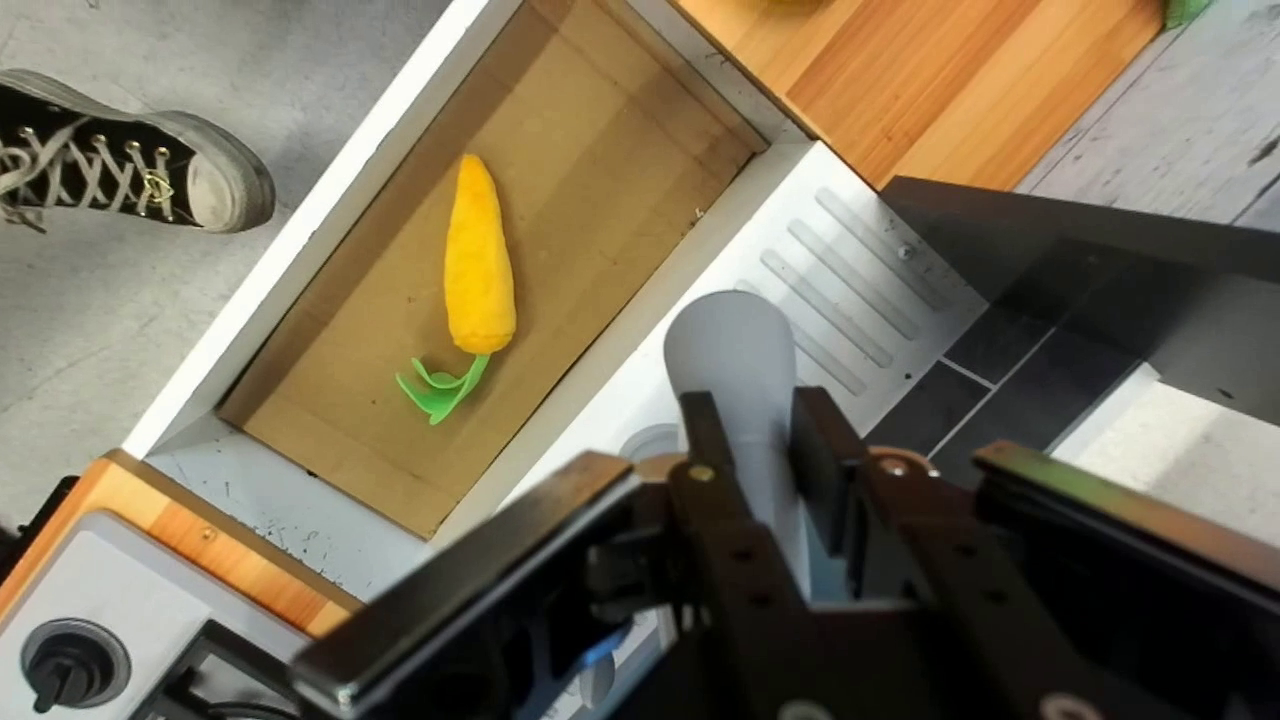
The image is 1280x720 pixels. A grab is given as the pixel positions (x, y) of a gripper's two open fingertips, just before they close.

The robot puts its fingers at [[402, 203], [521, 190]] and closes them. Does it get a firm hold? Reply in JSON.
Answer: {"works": false, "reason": "off_balance"}

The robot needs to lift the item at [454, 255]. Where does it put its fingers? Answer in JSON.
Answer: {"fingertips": [[428, 273], [531, 268]]}

